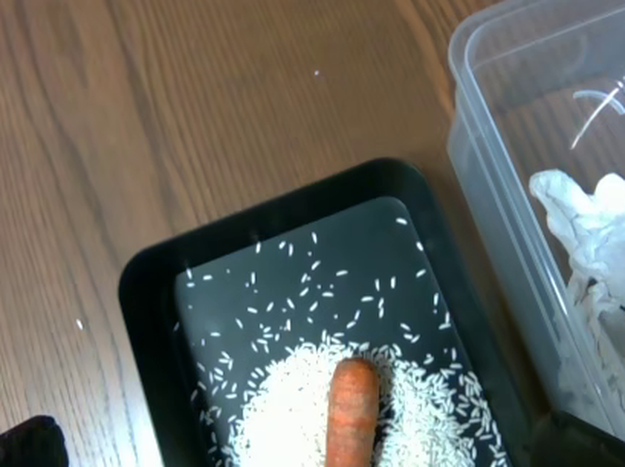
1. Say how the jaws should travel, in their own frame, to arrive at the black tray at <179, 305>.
2.9 in to the left, 3.6 in down, 8.0 in forward
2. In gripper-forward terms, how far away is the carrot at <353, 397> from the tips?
5.4 in
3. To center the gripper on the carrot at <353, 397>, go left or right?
Right
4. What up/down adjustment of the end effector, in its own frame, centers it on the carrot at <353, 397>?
4.3 in down
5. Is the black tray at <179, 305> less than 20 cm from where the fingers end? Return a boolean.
False
